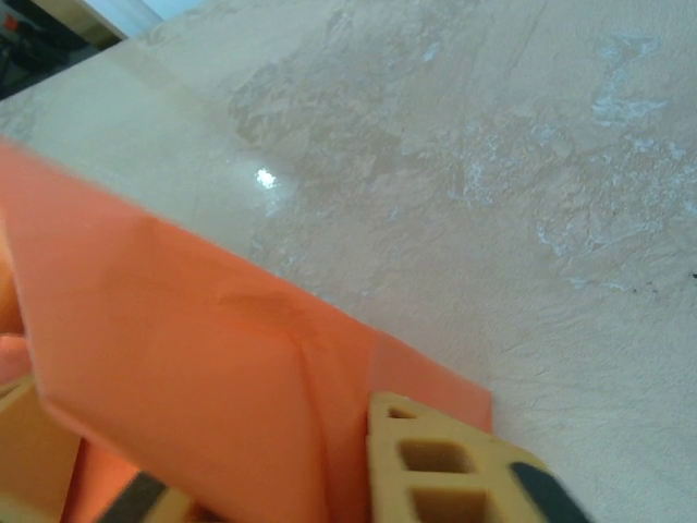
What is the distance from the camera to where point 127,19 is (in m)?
0.536

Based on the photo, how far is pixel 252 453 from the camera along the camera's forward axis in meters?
0.061

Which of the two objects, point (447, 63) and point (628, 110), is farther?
point (447, 63)

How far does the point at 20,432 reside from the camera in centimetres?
10.1

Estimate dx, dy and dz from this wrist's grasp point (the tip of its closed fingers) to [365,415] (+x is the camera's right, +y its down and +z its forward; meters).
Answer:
(0.003, -0.003, -0.011)

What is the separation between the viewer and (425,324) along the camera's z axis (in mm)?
240

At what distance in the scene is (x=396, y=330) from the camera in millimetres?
246

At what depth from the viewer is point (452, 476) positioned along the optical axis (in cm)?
6.1

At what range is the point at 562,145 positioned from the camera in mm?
233

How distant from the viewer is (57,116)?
1.689ft

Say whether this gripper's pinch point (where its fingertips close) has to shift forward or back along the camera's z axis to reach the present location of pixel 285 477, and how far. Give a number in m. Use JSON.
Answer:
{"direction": "back", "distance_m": 0.033}

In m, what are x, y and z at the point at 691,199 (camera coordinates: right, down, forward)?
(0.162, -0.028, 0.199)

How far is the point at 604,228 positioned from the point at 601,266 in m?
0.020

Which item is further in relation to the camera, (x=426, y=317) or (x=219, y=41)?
(x=219, y=41)

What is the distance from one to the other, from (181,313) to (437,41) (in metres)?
0.287

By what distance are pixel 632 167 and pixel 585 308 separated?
7.6 cm

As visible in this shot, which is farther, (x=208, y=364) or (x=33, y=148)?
(x=33, y=148)

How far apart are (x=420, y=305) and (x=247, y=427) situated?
0.624 feet

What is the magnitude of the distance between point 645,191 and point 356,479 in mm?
210

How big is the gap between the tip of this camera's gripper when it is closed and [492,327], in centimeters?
15.0

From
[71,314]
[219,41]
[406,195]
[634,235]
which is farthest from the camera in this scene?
[219,41]

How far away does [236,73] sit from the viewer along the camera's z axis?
0.379m

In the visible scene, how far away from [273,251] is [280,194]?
0.143 ft

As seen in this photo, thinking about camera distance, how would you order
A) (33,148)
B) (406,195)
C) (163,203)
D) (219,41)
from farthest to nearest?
(33,148)
(219,41)
(163,203)
(406,195)

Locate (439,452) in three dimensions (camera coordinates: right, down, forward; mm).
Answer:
(16, 33, 73)

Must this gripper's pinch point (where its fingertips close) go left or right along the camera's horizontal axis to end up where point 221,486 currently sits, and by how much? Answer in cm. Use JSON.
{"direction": "left", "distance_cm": 1.8}

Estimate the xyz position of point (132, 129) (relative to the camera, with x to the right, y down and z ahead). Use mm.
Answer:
(-216, -131, 431)
